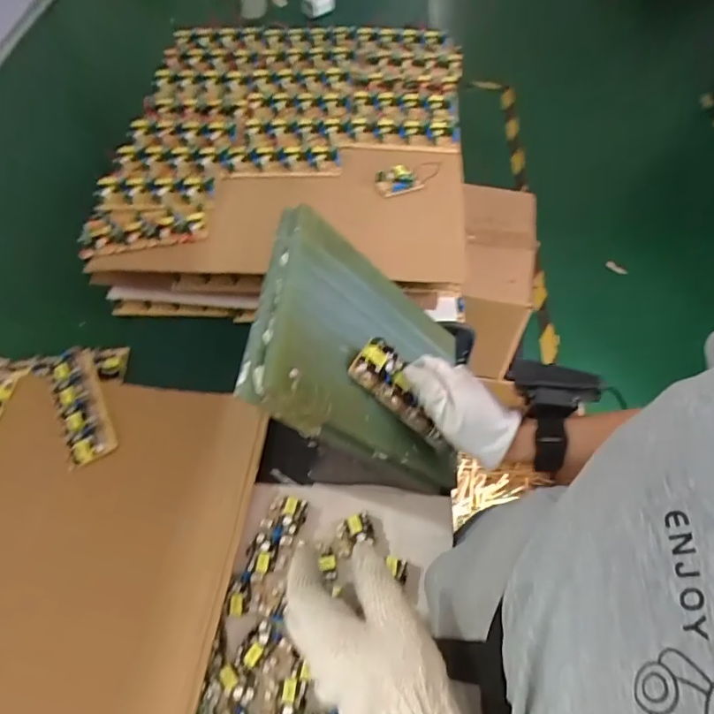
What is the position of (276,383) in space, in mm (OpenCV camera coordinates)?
(-56, 19, 341)

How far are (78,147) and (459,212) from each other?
0.521 m

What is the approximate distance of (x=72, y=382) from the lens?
527 millimetres

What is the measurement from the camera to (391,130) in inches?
25.62

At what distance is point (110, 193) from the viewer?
594 millimetres

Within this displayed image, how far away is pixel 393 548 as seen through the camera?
467 mm

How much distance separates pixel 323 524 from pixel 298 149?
1.466 ft

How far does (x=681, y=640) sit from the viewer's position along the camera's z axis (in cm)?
18.3

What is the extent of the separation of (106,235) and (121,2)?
51.9 cm

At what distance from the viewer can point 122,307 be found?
60.1 cm

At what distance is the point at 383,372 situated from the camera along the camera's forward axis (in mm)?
403

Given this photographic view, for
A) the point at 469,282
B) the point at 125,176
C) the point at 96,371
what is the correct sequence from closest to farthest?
the point at 96,371
the point at 125,176
the point at 469,282

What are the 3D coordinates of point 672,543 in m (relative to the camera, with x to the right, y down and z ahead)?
(0.126, 0.075, 0.198)

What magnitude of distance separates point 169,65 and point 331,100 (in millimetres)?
267

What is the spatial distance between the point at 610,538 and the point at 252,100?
681 millimetres

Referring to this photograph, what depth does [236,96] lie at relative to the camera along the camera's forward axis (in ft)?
2.300

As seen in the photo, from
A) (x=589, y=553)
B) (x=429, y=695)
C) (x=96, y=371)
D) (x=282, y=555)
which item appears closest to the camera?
(x=589, y=553)

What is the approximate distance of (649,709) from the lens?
0.590ft

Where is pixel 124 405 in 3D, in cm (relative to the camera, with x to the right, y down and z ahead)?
(-25.7, 5.3, 54.8)

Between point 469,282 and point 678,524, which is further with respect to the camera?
point 469,282

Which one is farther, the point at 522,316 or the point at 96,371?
the point at 522,316

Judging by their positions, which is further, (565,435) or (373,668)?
(565,435)

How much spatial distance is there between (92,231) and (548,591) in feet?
1.818
